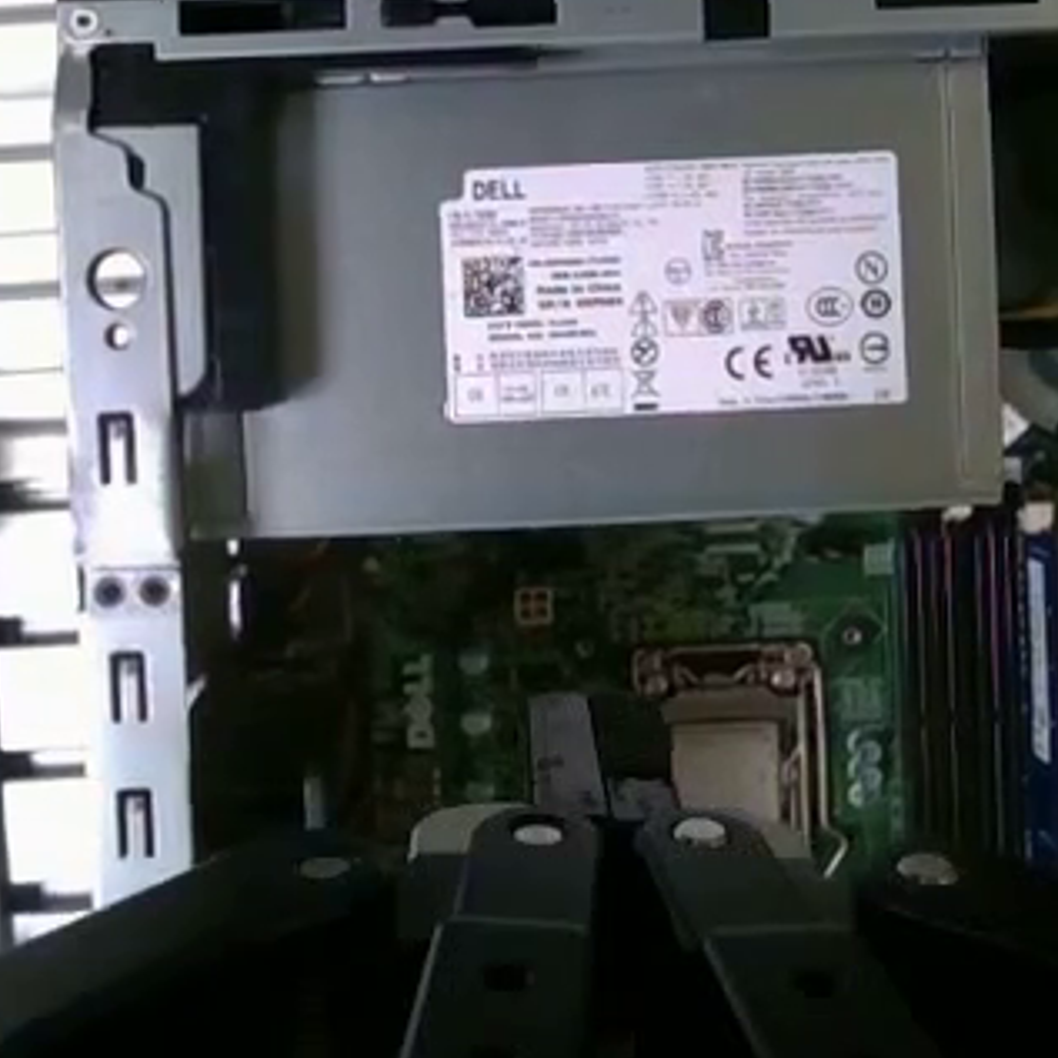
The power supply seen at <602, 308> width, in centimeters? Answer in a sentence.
The true width of the power supply seen at <602, 308> is 7.7 centimeters.
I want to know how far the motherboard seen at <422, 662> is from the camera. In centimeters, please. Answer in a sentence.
The motherboard seen at <422, 662> lies at roughly 36.9 centimeters from the camera.
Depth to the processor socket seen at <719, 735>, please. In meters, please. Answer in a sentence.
Looking through the camera, the processor socket seen at <719, 735> is about 0.365 meters away.
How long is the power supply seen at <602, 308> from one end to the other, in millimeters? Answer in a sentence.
The length of the power supply seen at <602, 308> is about 120 millimeters.
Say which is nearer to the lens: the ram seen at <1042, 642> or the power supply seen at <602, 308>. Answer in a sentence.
The ram seen at <1042, 642> and the power supply seen at <602, 308> differ in depth, and the closer of them is the power supply.
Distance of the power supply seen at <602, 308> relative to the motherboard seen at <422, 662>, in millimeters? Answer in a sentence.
The Euclidean distance from the motherboard seen at <422, 662> to the power supply seen at <602, 308> measures 178 millimeters.
